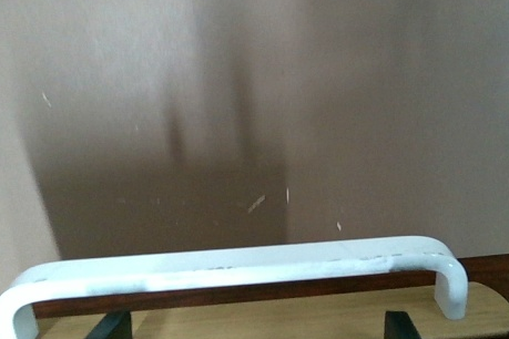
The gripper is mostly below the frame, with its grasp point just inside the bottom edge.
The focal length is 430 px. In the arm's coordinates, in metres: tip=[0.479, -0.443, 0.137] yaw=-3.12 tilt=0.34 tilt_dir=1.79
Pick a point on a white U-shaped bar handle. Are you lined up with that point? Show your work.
White U-shaped bar handle: pixel (149, 273)
Spot straight below the gripper: (260, 323)
Offset right in the picture ≈ -0.037 m
Offset up in the picture ≈ 0.029 m
Picture right, in the arm's axes = (cos(yaw), sin(yaw)) = (cos(-3.12), sin(-3.12)) = (-1.000, -0.022)
Picture up, in the arm's axes = (-sin(yaw), cos(yaw)) = (0.022, -1.000)
Move = offset right * picture right + offset up * picture up = -0.037 * (-1.000, -0.022) + 0.029 * (0.022, -1.000) = (0.038, -0.028) m
Target = tip + move = (0.479, -0.443) + (0.038, -0.028) = (0.517, -0.471) m
Distance to move = sqrt(0.038^2 + (-0.028)^2) = 0.047 m
Lined up (within 0.02 m)? 0.047 >= 0.02, so no
